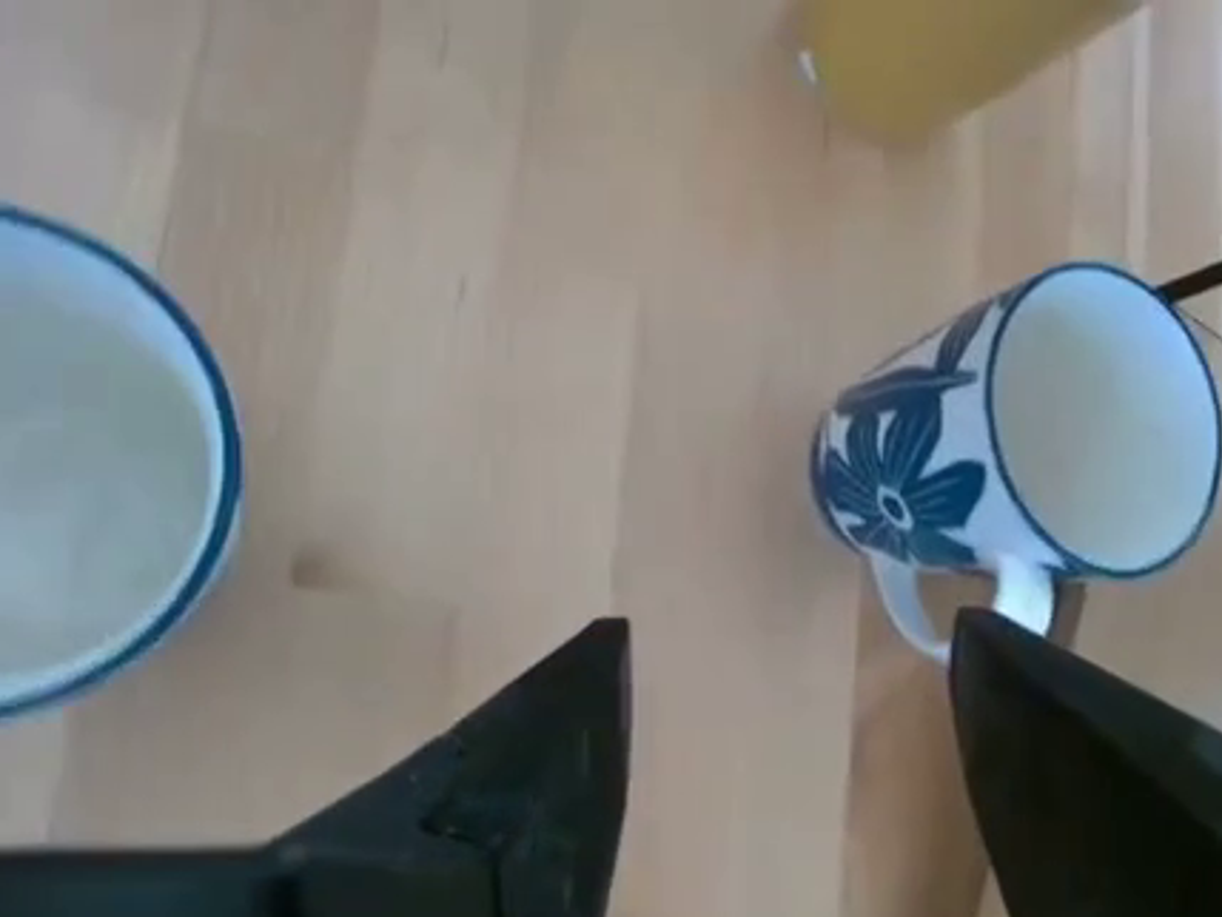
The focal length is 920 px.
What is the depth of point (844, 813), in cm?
31.6
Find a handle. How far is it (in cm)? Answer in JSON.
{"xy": [1026, 585], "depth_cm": 23.8}
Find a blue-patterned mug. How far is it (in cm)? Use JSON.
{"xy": [1021, 451], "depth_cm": 23.1}
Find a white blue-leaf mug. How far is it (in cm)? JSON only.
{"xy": [47, 454], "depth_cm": 23.2}
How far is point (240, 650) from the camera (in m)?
0.248
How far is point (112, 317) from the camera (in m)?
0.152
